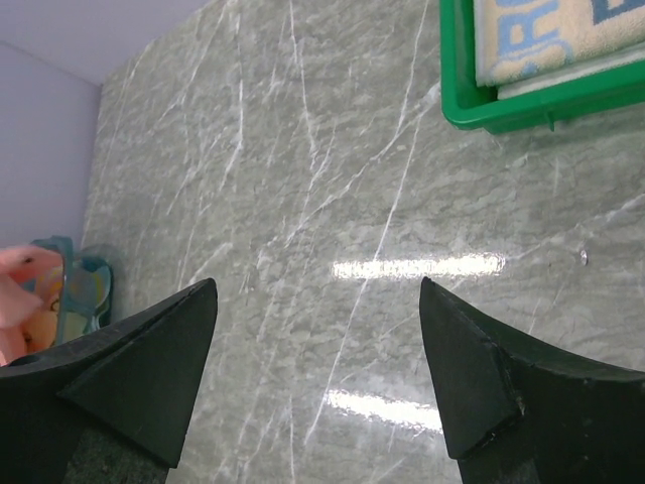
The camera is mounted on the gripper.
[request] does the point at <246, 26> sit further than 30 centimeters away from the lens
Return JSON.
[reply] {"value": true}
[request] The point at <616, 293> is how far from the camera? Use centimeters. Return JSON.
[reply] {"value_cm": 25.4}
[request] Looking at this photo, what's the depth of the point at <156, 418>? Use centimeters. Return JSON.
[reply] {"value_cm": 9.8}
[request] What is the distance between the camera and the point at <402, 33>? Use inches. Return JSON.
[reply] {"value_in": 15.2}
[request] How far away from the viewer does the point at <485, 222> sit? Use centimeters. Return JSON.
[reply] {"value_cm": 31.1}
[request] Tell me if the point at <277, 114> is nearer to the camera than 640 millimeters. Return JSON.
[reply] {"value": true}
